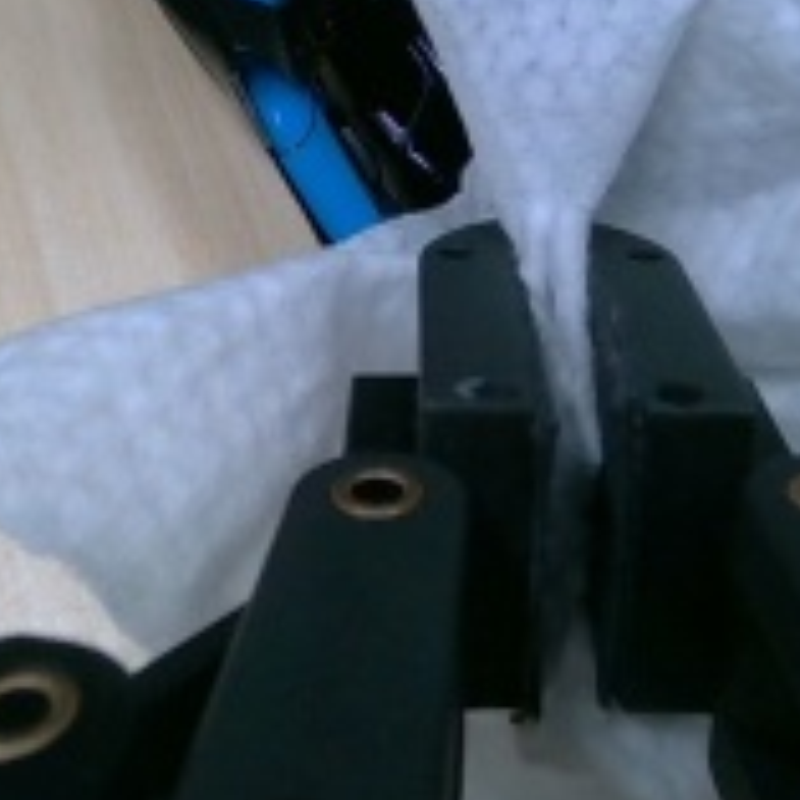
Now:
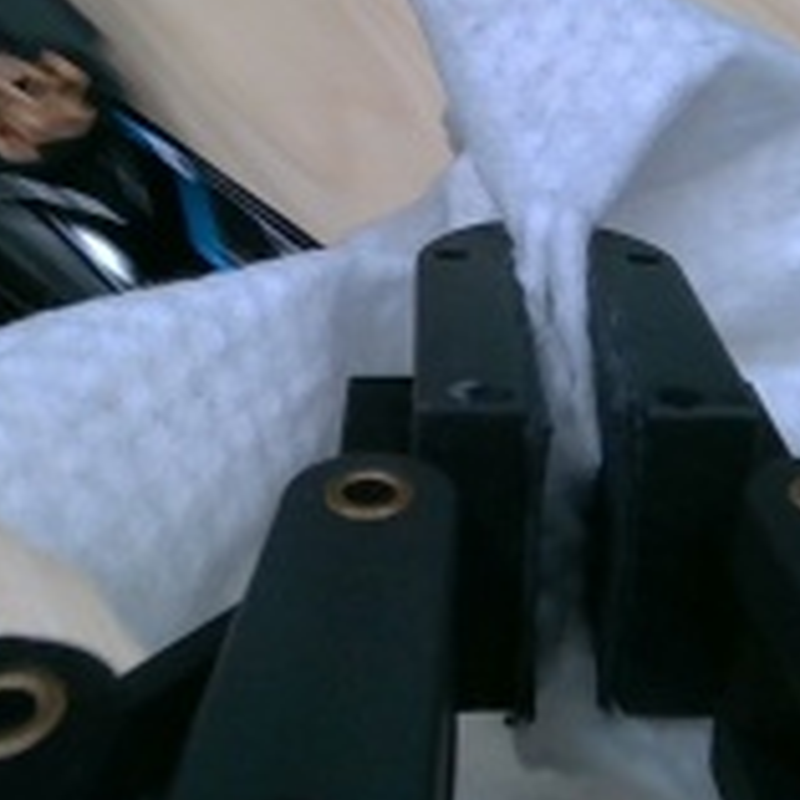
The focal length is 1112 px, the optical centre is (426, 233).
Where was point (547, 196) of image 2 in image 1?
moved
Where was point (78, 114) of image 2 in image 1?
moved
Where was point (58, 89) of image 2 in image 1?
moved
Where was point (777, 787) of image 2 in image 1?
on the gripper
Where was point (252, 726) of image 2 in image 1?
on the gripper
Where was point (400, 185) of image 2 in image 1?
out of view
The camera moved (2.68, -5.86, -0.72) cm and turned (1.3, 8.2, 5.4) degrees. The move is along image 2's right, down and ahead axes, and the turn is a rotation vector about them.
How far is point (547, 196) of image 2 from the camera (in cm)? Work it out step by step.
Same point in image 1: it moved, so can't triangulate
Depth ~ 10.7 cm
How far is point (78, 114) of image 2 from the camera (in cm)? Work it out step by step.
Same point in image 1: it moved, so can't triangulate
Depth ~ 15.5 cm
